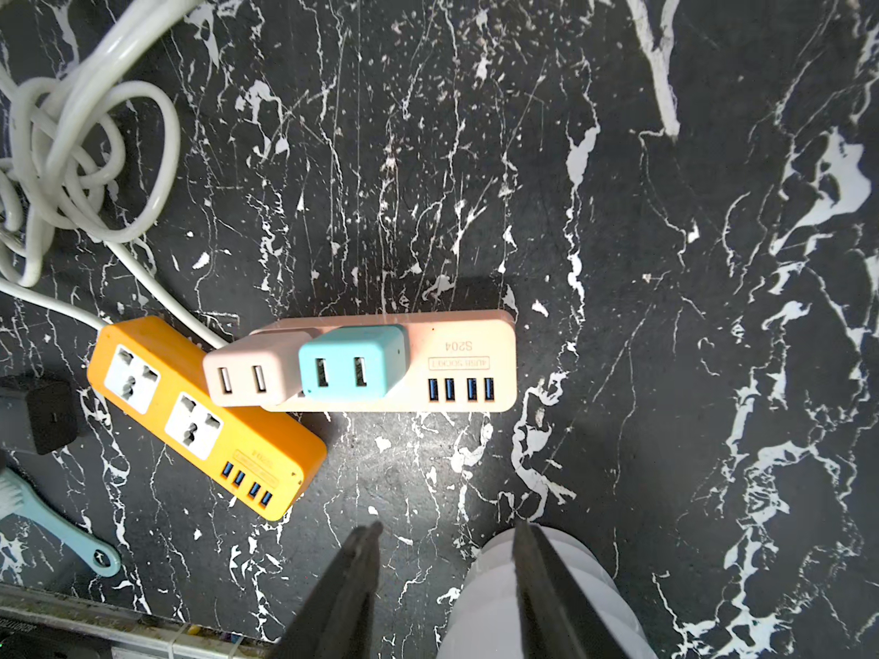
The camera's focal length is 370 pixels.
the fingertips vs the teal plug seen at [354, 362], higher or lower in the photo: lower
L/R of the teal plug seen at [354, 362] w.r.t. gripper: left
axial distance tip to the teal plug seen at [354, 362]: 3 in
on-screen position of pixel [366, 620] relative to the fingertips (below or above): below
